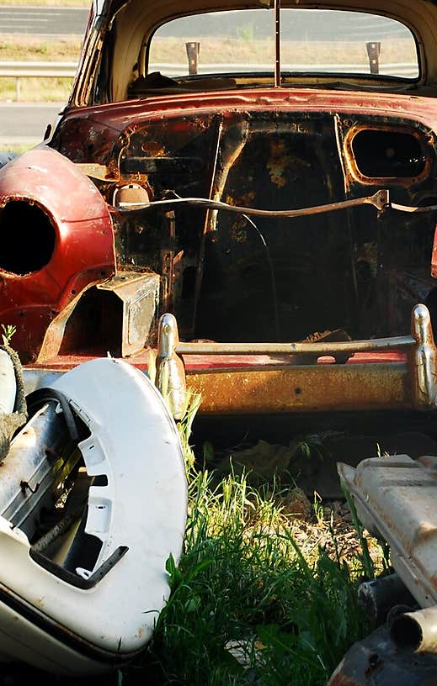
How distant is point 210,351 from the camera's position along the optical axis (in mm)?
4130

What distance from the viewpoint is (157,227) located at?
4867 mm

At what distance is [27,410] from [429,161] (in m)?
1.97

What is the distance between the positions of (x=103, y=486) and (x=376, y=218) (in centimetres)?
209

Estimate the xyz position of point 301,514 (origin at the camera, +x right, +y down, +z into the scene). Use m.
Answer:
(0.28, 0.57, 4.06)

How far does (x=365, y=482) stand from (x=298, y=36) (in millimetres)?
3604

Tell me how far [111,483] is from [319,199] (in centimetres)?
235

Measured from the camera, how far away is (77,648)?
263 centimetres

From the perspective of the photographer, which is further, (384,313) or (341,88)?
(341,88)

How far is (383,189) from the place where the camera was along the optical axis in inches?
179

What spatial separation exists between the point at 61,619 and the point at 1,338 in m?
1.78

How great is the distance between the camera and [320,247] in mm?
5077

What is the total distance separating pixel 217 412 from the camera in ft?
13.7

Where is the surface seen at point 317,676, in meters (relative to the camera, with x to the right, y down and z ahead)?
(0.23, 0.76, 2.82)

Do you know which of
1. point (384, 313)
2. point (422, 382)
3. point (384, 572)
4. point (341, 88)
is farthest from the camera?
point (341, 88)

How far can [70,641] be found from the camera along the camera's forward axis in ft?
8.55

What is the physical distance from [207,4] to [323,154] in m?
1.49

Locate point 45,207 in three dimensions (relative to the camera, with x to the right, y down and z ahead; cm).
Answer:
(-59, -46, 415)

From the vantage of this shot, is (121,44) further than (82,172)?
Yes

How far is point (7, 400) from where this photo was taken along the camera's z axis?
3.37m

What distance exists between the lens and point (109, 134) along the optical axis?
4.84 meters

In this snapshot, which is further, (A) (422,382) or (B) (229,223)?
(B) (229,223)

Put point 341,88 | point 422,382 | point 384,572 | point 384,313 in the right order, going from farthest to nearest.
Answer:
point 341,88 → point 384,313 → point 422,382 → point 384,572
